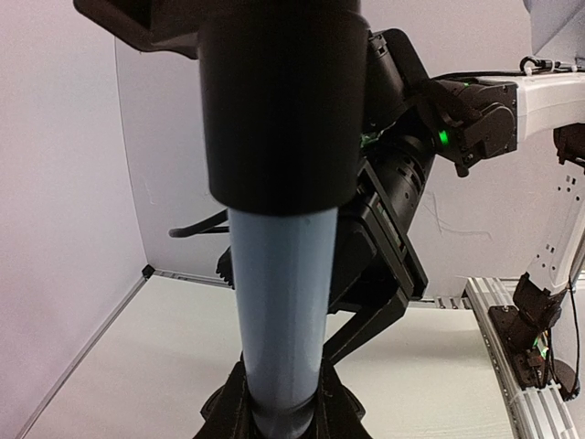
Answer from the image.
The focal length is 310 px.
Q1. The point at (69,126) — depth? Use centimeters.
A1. 42.5 centimeters

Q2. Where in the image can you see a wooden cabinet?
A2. no wooden cabinet visible

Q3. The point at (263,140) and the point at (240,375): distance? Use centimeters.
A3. 6.8 centimeters

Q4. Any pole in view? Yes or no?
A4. yes

